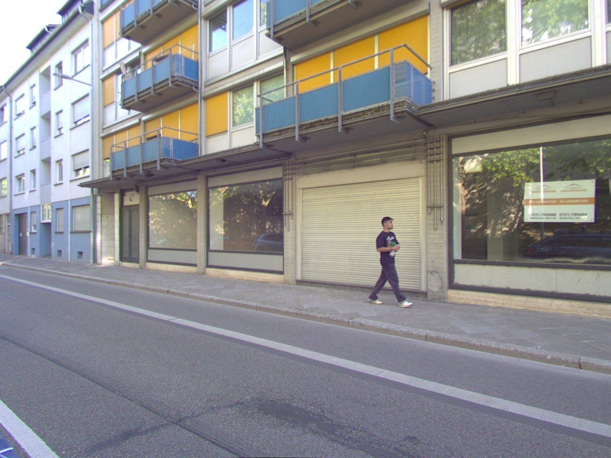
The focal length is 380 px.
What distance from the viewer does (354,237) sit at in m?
9.45

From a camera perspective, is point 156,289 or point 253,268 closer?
point 156,289

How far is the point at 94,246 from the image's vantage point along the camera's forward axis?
1804cm

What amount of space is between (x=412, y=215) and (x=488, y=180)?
17.3 ft

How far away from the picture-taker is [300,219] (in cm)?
1039

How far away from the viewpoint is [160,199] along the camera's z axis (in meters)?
15.8

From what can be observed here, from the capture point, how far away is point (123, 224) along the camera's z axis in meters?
16.5

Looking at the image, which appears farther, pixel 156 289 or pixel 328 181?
pixel 156 289

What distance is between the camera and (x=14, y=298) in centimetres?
899

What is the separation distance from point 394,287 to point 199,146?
28.0 ft

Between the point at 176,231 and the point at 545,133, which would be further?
the point at 176,231

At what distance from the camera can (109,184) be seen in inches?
627

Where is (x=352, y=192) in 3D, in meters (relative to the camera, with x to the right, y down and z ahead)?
(1.13, -0.86, 9.45)

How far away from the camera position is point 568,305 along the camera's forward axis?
6.90 meters

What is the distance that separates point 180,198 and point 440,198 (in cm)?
1122

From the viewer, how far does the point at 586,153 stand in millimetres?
7987

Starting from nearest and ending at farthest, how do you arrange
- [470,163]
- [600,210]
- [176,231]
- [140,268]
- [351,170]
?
[600,210] → [470,163] → [351,170] → [140,268] → [176,231]

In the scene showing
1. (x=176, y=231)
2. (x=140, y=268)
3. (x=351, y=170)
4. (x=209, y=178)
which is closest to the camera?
(x=351, y=170)

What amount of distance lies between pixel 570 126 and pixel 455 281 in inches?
131

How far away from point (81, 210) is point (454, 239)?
18.8 meters

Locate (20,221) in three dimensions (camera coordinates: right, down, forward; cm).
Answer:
(-2128, -53, 2694)

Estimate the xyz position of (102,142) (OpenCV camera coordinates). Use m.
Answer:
(-9.89, -4.08, 17.85)

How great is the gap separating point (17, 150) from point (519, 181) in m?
31.9
